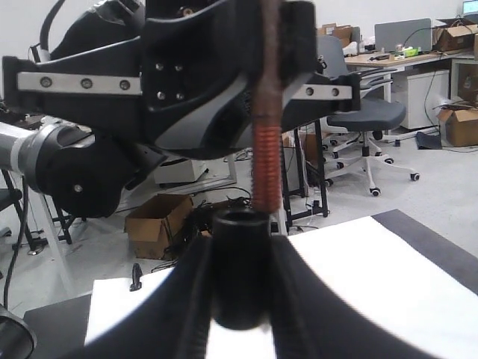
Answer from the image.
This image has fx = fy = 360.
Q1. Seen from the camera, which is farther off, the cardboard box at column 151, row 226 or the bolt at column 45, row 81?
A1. The cardboard box, I'd say.

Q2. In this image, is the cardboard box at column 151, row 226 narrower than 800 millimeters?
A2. Yep.

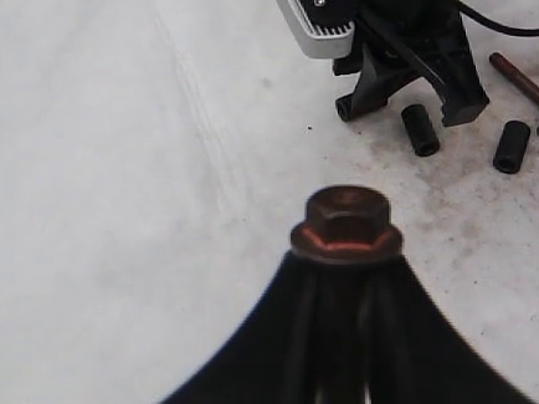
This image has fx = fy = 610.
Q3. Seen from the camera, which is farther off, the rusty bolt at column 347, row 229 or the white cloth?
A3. The white cloth, I'd say.

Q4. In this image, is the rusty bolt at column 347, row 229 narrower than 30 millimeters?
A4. Yep.

